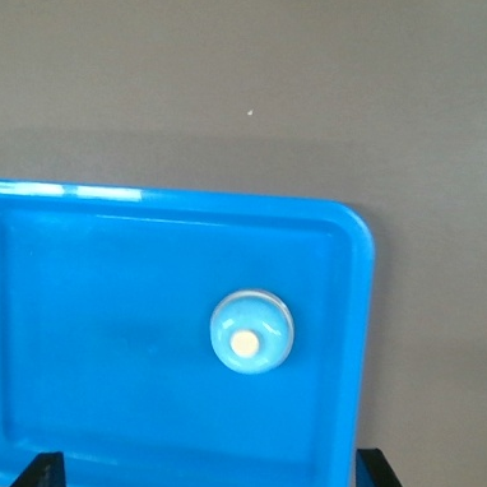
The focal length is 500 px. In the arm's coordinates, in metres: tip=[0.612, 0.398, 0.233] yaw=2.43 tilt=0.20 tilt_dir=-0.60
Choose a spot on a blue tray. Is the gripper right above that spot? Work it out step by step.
Blue tray: at (91, 290)
Where the gripper would land: (281, 322)
Offset right in the image ≈ -0.162 m
Offset up in the image ≈ 0.018 m
Image right, in the arm's axes = (cos(yaw), sin(yaw)) = (cos(2.43), sin(2.43)) = (-0.757, 0.653)
Image up, in the arm's axes = (-sin(yaw), cos(yaw)) = (-0.653, -0.757)
Move = offset right × image right + offset up × image up = -0.162 × (-0.757, 0.653) + 0.018 × (-0.653, -0.757) = (0.111, -0.119) m
New position = tip + move = (0.612, 0.398) + (0.111, -0.119) = (0.723, 0.279) m
Length of the move = √(0.111² + (-0.119)²) = 0.163 m
Lined up (within 0.02 m)? 0.163 ≥ 0.02, so no
